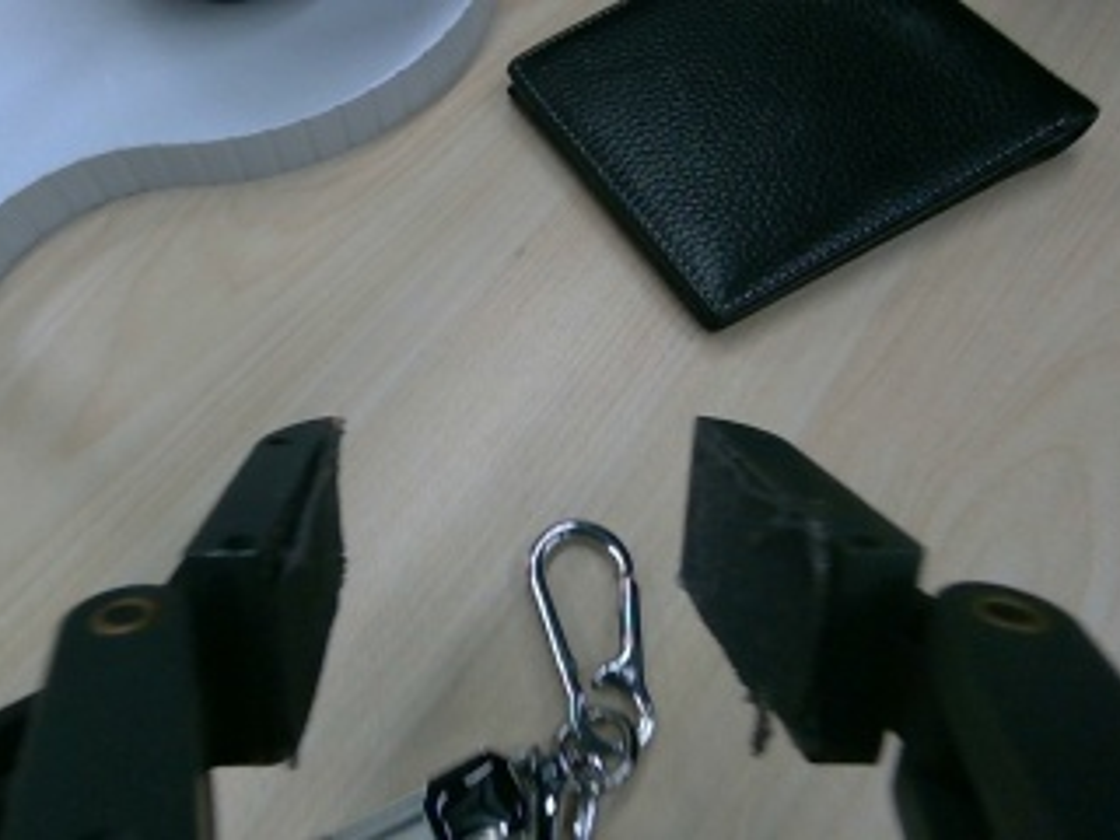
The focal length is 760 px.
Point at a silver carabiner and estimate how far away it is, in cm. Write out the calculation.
Position in the image: (600, 736)
Opposite edges: (571, 524), (621, 781)
Span in the image = √((621 − 571)² + (781 − 524)²) = 262 px
True span ≈ 5.0 cm
Depth = focal length × true span ÷ span in the image = 760 × 5.0 ÷ 262 = 14.5 cm
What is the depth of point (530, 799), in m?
0.133
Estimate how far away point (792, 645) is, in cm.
7.8
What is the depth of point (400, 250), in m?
0.196
